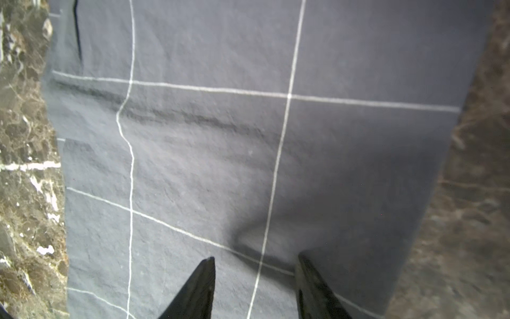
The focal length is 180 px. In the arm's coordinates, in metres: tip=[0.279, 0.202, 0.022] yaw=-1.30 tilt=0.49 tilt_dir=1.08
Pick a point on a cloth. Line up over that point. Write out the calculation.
Cloth: at (254, 125)
Going straight down, the gripper lands at: (261, 250)
Gap right in the image ≈ -0.004 m
Gap up in the image ≈ 0.069 m
Image right, in the arm's axes = (cos(yaw), sin(yaw)) = (cos(-1.30), sin(-1.30)) = (0.267, -0.964)
Image up, in the arm's axes = (-sin(yaw), cos(yaw)) = (0.964, 0.267)
Move = gap right × image right + gap up × image up = -0.004 × (0.267, -0.964) + 0.069 × (0.964, 0.267) = (0.065, 0.022) m
Goal = tip + move = (0.279, 0.202) + (0.065, 0.022) = (0.344, 0.224) m
Length of the move = √(0.065² + 0.022²) = 0.069 m
Lined up to begin with (within 0.02 m)? 0.069 ≥ 0.02, so no
